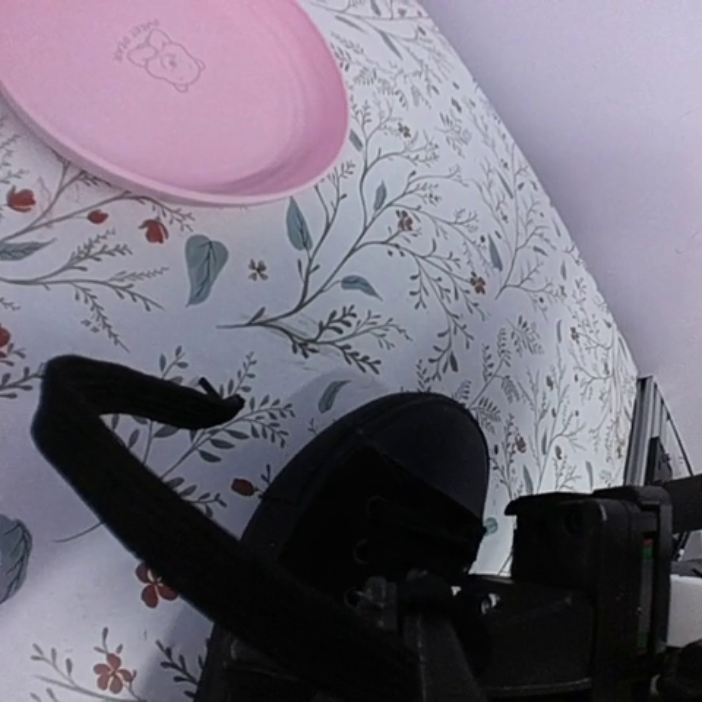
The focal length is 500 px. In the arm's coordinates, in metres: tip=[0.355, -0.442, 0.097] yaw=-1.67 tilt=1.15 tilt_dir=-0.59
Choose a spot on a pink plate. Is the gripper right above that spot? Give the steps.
Pink plate: pixel (187, 101)
Where the gripper would land: (207, 581)
Error right in the picture ≈ -0.057 m
Error up in the picture ≈ 0.196 m
Picture right, in the arm's axes = (cos(yaw), sin(yaw)) = (cos(-1.67), sin(-1.67)) = (-0.099, -0.995)
Picture up, in the arm's axes = (-sin(yaw), cos(yaw)) = (0.995, -0.099)
Move = error right × picture right + error up × picture up = -0.057 × (-0.099, -0.995) + 0.196 × (0.995, -0.099) = (0.201, 0.037) m
New position = tip + move = (0.355, -0.442) + (0.201, 0.037) = (0.556, -0.405) m
Distance to move = √(0.201² + 0.037²) = 0.204 m
Lined up (within 0.02 m)? 0.204 ≥ 0.02, so no
